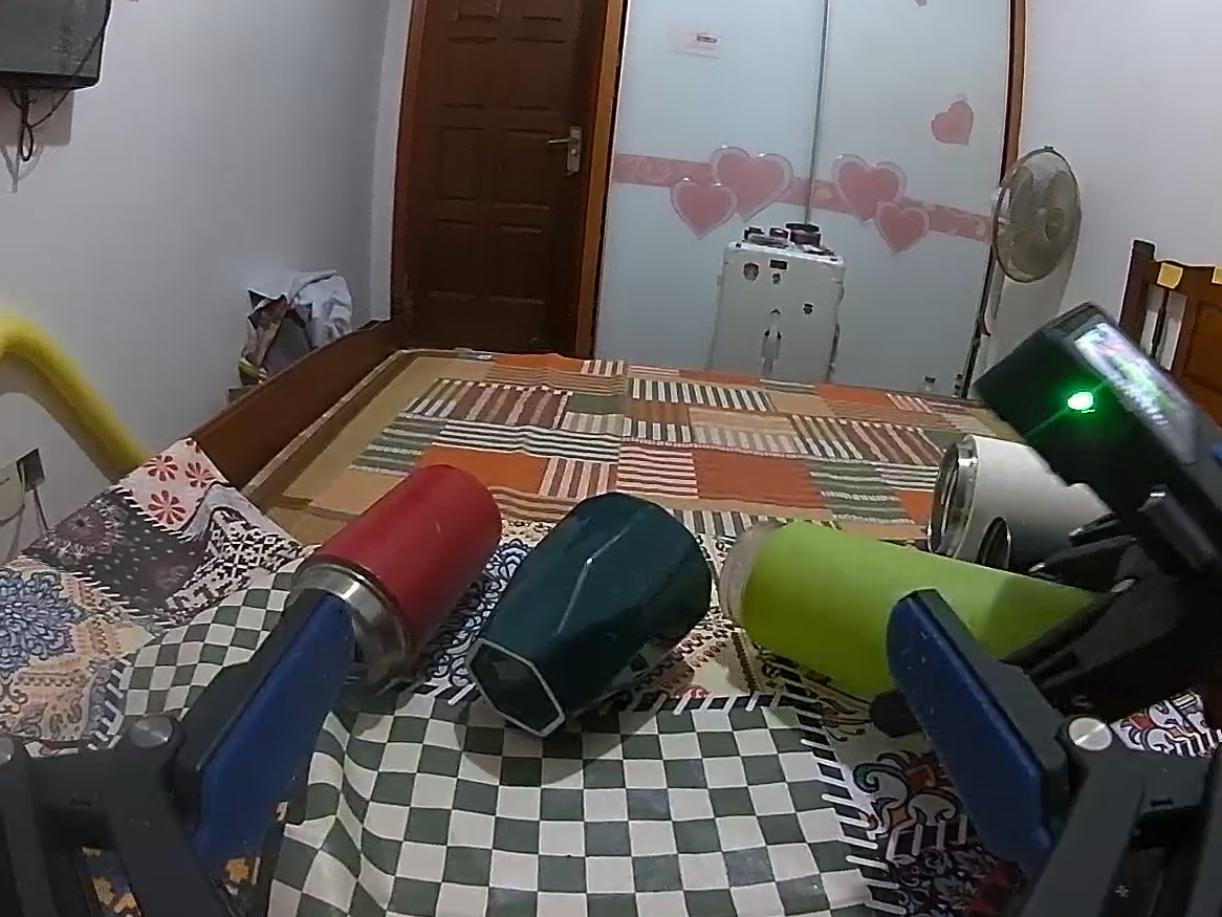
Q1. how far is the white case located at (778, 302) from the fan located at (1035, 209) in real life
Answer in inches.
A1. Roughly 34 in

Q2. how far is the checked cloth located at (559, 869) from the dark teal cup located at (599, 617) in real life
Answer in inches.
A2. Roughly 4 in

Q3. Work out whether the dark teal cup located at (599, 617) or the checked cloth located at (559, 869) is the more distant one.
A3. The dark teal cup

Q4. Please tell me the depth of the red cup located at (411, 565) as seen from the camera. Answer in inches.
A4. Roughly 10 in

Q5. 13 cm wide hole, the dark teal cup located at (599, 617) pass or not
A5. Yep

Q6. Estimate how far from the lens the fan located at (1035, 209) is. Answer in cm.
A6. Roughly 156 cm

